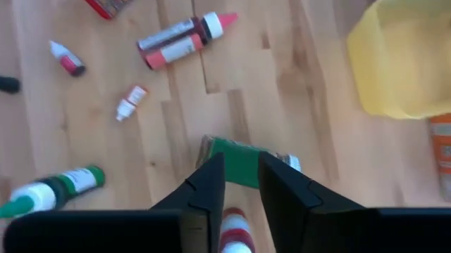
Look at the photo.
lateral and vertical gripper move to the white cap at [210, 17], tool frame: 2.6 cm to the left, 7.9 cm up
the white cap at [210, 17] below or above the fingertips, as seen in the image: above
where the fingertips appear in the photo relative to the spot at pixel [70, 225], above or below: above
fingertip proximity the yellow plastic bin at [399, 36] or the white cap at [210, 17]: the white cap
